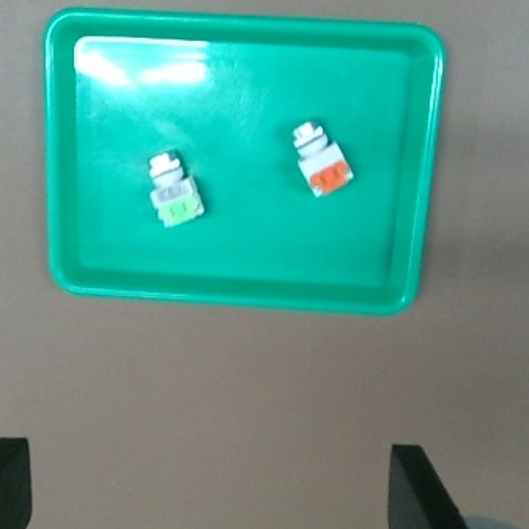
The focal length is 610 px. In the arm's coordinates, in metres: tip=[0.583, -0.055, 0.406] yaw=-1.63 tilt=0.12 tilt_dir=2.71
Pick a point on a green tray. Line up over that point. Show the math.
Green tray: pixel (214, 88)
Where the gripper would land: (257, 227)
Offset right in the picture ≈ -0.036 m
Offset up in the picture ≈ 0.126 m
Picture right, in the arm's axes = (cos(yaw), sin(yaw)) = (cos(-1.63), sin(-1.63)) = (-0.059, -0.998)
Picture up, in the arm's axes = (-sin(yaw), cos(yaw)) = (0.998, -0.059)
Move = offset right × picture right + offset up × picture up = -0.036 × (-0.059, -0.998) + 0.126 × (0.998, -0.059) = (0.128, 0.028) m
Target = tip + move = (0.583, -0.055) + (0.128, 0.028) = (0.711, -0.027) m
Distance to move = √(0.128² + 0.028²) = 0.131 m
Already lined up (within 0.02 m)? 0.131 ≥ 0.02, so no
